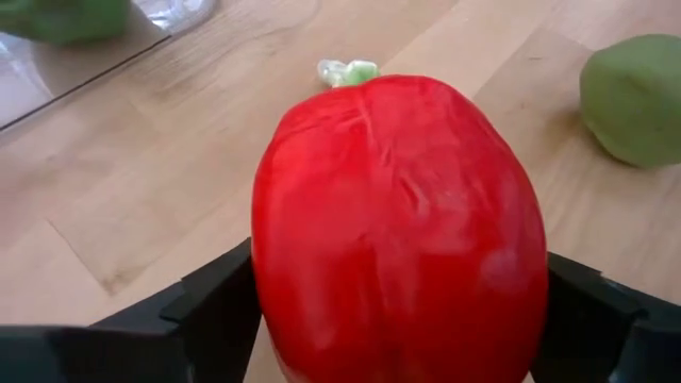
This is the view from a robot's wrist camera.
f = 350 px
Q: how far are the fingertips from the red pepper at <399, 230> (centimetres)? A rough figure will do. 5cm
